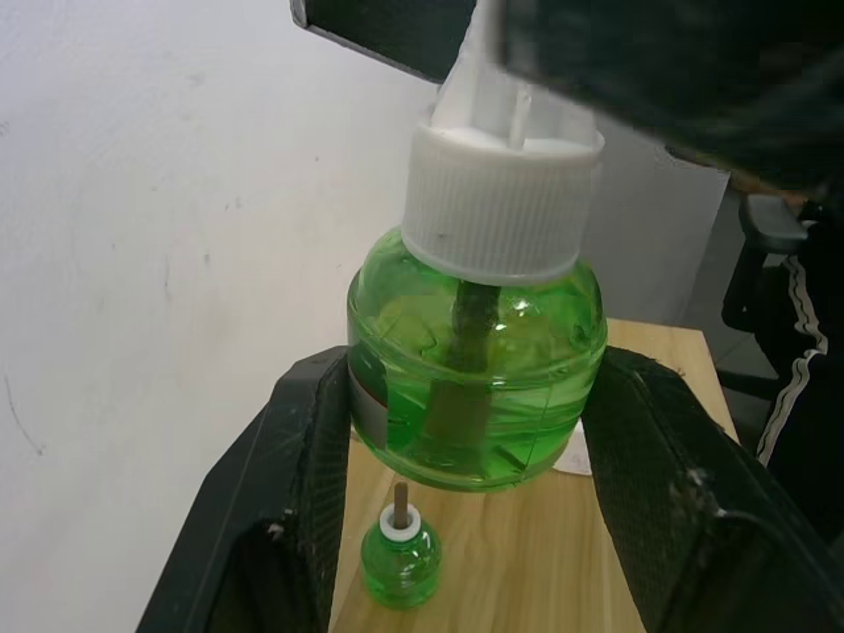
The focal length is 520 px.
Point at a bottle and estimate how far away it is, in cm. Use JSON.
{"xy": [479, 323], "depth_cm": 7.0}
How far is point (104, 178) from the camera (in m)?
0.189
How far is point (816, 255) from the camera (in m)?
0.803
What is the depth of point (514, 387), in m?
0.072
